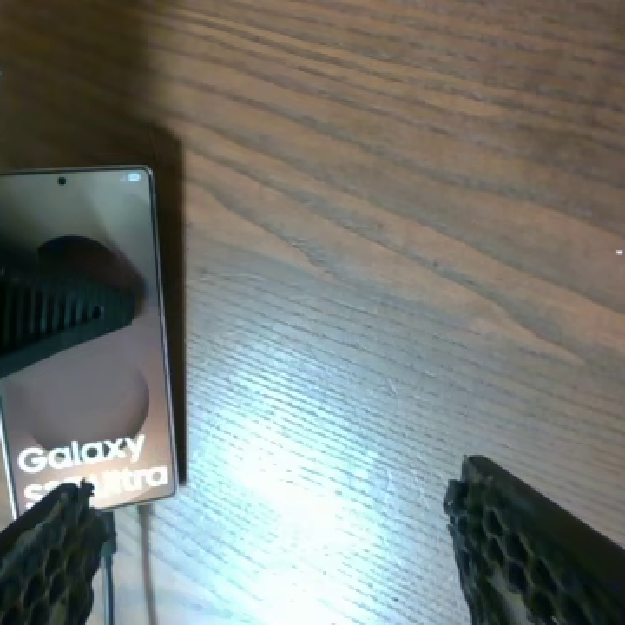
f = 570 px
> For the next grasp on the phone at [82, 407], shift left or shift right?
Left.
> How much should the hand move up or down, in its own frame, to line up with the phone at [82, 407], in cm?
Down 8 cm.
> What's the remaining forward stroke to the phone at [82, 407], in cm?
Approximately 15 cm.
